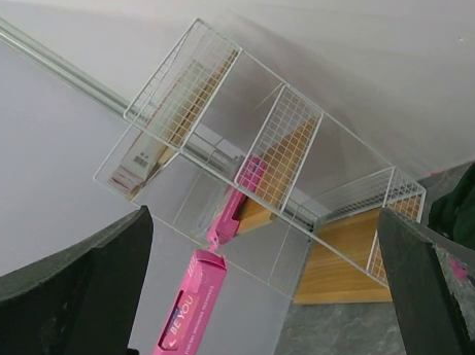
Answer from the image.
Suppose you drive the end effector forward by 50 mm. Would you still come up short of the hot pink toothpaste box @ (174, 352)?
no
Horizontal alignment with the hot pink toothpaste box requires moving which way, left or right?
left
